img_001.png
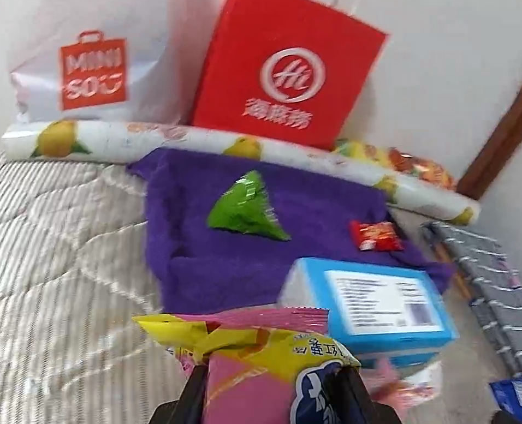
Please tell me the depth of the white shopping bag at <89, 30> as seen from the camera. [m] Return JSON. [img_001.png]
{"answer_m": 0.320}
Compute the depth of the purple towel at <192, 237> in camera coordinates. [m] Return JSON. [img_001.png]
{"answer_m": 0.341}
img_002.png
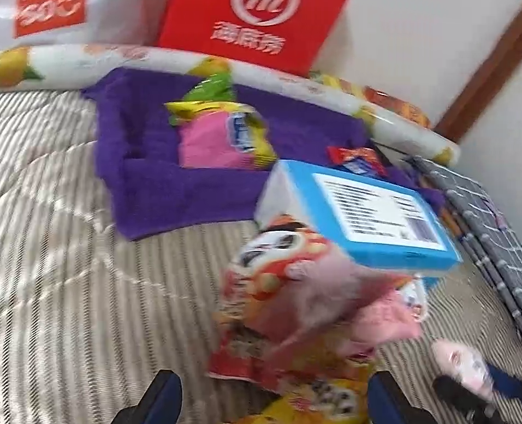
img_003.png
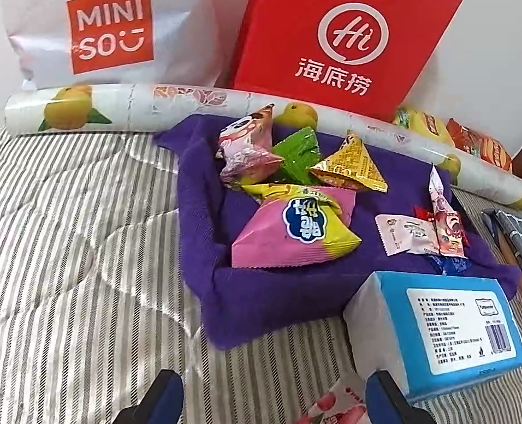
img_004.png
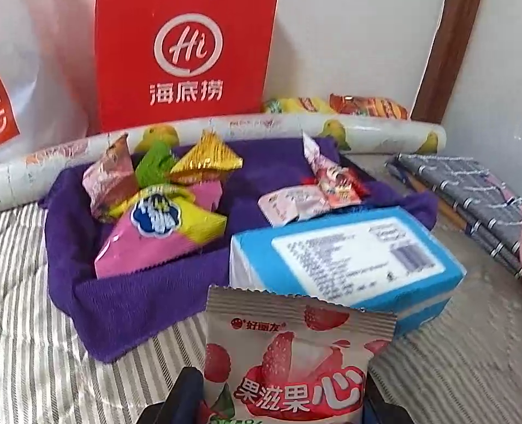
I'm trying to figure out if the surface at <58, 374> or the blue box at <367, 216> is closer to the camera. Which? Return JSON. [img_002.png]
{"answer": "surface at <58, 374>"}
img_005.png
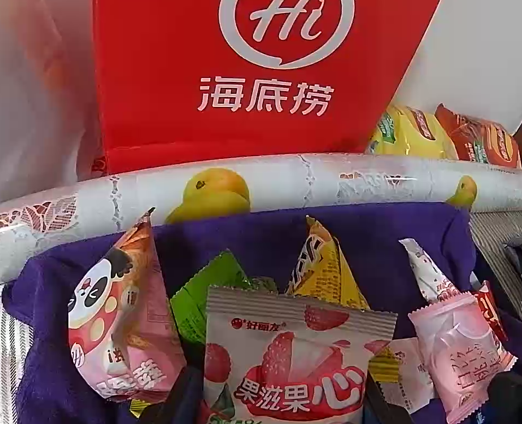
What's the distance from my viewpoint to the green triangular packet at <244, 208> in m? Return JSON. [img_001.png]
{"answer_m": 0.350}
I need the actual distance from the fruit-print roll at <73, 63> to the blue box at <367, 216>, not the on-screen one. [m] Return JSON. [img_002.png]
{"answer_m": 0.343}
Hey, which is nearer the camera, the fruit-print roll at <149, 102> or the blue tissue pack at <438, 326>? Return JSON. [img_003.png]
{"answer": "blue tissue pack"}
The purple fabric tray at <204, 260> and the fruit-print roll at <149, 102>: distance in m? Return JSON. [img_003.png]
{"answer_m": 0.202}
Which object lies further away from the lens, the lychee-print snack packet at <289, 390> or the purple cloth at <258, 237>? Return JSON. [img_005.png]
{"answer": "purple cloth"}
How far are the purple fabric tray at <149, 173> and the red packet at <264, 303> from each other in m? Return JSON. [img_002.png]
{"answer_m": 0.117}
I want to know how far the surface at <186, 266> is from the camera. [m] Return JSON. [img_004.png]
{"answer_m": 0.217}
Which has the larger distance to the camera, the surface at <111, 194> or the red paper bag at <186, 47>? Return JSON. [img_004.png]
{"answer": "red paper bag at <186, 47>"}
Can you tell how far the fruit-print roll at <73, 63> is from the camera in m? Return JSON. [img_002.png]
{"answer_m": 0.309}
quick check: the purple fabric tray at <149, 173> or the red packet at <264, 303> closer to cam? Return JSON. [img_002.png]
{"answer": "red packet"}
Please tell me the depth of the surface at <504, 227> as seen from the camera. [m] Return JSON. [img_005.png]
{"answer_m": 0.358}
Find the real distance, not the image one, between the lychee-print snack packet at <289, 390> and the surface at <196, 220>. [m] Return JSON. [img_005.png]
{"answer_m": 0.128}
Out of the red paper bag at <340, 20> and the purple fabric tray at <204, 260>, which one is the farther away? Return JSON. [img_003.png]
{"answer": "red paper bag"}
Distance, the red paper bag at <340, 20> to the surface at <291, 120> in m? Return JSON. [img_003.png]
{"answer_m": 0.138}
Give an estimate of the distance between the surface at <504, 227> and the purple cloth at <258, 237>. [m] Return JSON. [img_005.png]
{"answer_m": 0.348}
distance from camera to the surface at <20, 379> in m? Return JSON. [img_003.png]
{"answer_m": 0.154}
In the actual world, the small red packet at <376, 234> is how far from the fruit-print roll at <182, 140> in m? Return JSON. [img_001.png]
{"answer_m": 0.277}
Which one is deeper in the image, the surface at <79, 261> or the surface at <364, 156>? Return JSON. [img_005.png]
{"answer": "surface at <364, 156>"}
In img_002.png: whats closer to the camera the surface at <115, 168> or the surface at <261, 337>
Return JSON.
{"answer": "surface at <261, 337>"}
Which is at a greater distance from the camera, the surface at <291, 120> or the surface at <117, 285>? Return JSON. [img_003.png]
{"answer": "surface at <291, 120>"}
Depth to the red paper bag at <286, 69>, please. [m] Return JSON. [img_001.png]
{"answer_m": 0.440}
